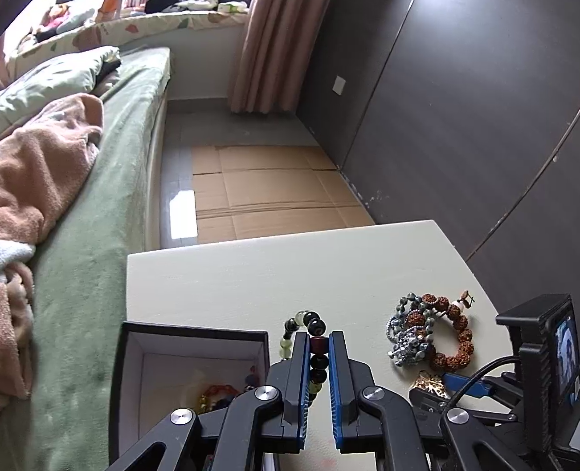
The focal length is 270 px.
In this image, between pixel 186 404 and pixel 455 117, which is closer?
pixel 186 404

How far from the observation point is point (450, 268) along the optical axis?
33.9 centimetres

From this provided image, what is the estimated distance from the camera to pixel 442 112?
2.327 ft

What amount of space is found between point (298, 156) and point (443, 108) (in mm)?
769

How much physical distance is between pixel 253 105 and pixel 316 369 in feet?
5.26

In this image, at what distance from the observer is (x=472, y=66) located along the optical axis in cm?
56.1

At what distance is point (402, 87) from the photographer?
2.768ft

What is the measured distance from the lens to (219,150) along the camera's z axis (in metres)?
1.25

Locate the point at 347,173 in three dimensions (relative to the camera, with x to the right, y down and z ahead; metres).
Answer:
(0.262, -0.295, 1.245)

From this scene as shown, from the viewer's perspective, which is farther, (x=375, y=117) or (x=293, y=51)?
(x=293, y=51)

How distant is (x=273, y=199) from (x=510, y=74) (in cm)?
92.7

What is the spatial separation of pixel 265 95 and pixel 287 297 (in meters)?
1.48

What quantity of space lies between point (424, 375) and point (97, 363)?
0.31 metres

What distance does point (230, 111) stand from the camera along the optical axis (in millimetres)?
1579

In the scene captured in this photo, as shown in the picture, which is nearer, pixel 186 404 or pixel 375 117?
pixel 186 404

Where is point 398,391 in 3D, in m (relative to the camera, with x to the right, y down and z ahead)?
(0.100, 0.145, 0.211)

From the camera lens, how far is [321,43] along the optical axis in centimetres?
130.5

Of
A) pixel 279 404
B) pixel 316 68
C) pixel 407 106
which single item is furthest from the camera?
pixel 316 68

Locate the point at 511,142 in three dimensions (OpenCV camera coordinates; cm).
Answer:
(55.5, -26.5, 50.7)

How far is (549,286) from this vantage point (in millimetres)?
428

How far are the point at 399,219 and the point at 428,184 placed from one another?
0.19m

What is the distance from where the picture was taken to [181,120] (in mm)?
1415

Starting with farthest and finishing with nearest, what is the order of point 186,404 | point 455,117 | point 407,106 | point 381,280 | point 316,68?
1. point 316,68
2. point 407,106
3. point 455,117
4. point 381,280
5. point 186,404
